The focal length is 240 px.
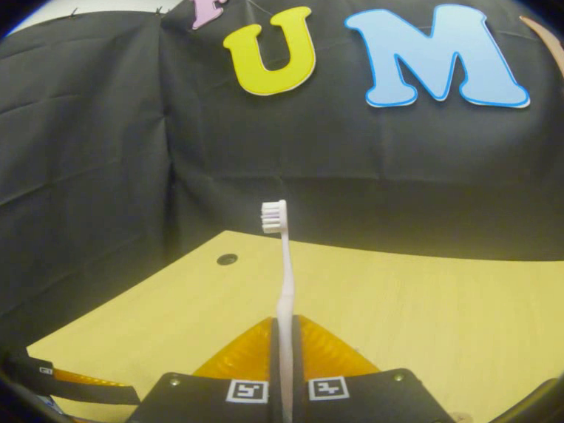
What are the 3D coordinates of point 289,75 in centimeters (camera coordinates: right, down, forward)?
(2.0, -41.2, 54.3)

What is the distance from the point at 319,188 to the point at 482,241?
434 mm

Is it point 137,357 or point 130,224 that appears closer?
point 137,357

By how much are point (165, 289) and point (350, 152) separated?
21.62 inches

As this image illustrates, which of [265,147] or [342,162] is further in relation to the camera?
[265,147]

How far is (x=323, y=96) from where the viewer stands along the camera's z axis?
1.686 ft

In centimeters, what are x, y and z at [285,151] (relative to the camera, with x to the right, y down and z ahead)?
(1.0, -18.3, 62.9)

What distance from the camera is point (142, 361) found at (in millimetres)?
249

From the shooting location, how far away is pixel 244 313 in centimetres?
36.5

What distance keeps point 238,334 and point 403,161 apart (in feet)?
1.61

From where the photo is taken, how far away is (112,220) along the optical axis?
2.382 feet

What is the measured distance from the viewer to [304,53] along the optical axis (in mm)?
492

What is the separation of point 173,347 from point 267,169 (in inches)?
22.15

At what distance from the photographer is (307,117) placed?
0.56 m

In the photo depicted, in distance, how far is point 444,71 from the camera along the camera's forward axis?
316 millimetres

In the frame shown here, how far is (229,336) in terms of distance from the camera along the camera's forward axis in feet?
1.02
